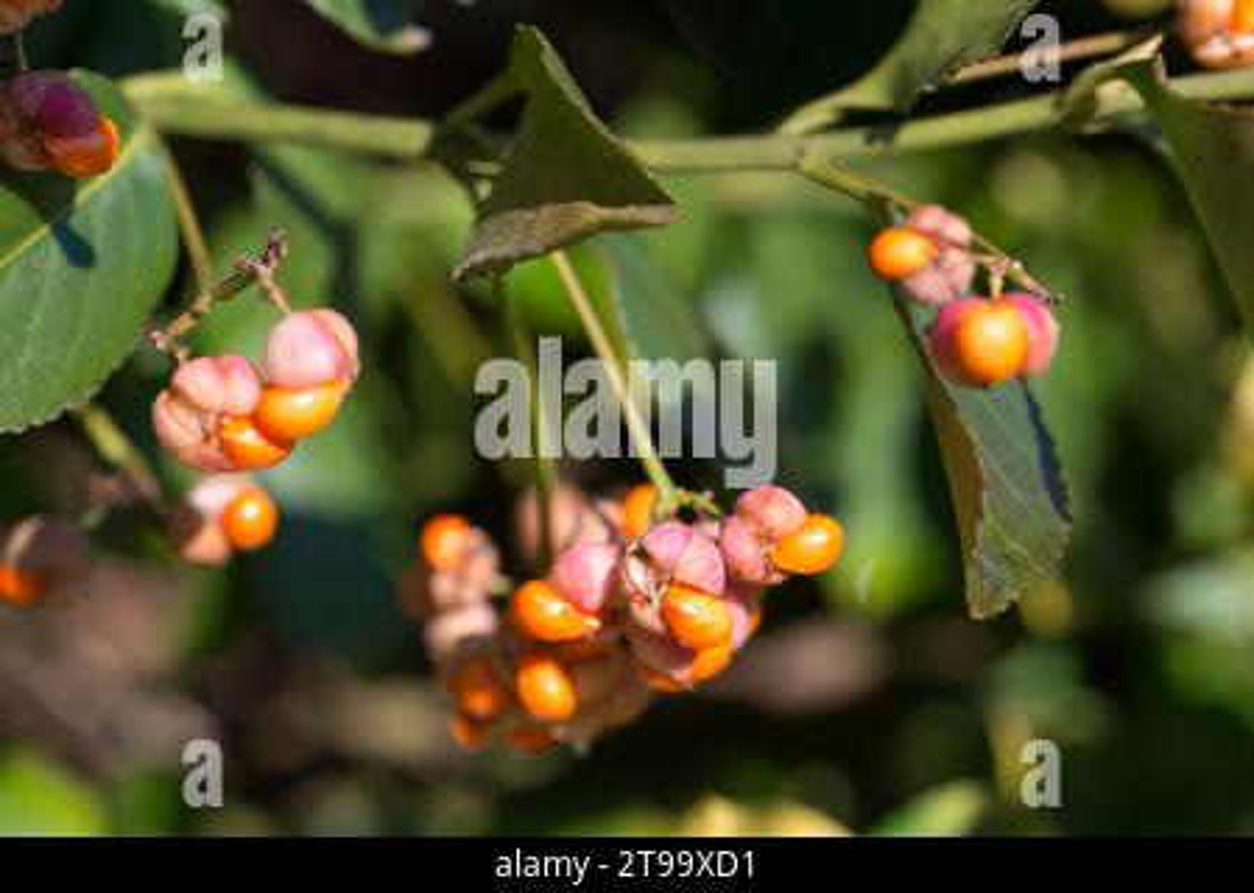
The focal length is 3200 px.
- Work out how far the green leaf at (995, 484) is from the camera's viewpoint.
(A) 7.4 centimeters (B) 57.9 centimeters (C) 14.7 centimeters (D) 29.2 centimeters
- D
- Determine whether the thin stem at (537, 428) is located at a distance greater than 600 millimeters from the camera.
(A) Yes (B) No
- B
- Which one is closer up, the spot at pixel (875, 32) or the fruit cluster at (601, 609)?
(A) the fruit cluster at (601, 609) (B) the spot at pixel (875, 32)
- A
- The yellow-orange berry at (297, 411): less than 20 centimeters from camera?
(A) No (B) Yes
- A
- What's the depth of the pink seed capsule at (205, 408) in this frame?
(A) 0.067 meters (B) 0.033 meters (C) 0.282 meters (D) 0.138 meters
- C
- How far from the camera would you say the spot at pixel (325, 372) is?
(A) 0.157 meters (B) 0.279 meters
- B
